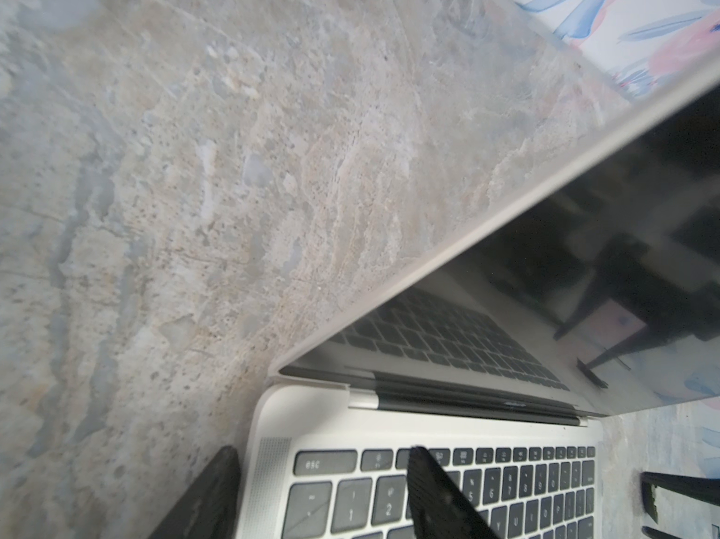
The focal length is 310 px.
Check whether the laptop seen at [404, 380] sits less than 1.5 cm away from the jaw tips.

No

